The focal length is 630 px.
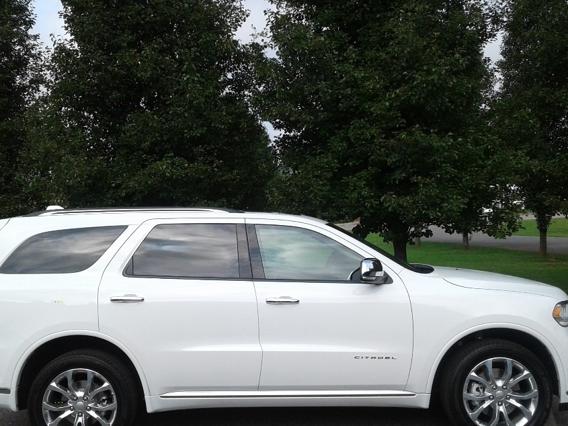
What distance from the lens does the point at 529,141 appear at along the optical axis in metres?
10.5

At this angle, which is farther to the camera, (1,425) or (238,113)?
(238,113)

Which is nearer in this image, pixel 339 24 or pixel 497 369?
pixel 497 369

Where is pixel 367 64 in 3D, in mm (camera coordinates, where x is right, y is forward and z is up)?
(1329, 10155, 2366)

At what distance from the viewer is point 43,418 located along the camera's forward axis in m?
4.44

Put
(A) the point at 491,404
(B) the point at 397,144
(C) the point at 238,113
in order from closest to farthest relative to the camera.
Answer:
(A) the point at 491,404 → (B) the point at 397,144 → (C) the point at 238,113

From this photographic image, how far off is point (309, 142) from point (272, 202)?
1841mm

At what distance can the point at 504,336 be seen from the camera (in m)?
4.80

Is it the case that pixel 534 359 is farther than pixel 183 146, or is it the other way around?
pixel 183 146

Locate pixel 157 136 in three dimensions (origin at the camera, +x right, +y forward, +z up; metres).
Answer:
(-2.13, 10.57, 1.29)

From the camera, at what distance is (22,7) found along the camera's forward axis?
581 inches

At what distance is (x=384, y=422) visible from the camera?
525 cm

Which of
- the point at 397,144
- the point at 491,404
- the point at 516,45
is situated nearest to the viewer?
the point at 491,404

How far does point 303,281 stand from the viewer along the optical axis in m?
4.71

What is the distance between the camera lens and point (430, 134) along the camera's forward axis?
9.73 m

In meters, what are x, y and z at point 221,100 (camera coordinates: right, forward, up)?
(-1.15, 11.61, 2.07)

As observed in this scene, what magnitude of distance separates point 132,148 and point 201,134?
1.38m

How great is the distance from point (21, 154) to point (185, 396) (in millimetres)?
9973

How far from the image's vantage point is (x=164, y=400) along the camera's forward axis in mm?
4521

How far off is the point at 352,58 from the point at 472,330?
6.32 m

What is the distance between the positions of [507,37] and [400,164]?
5.87 metres

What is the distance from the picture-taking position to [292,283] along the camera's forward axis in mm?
4688

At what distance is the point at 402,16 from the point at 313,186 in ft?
9.69
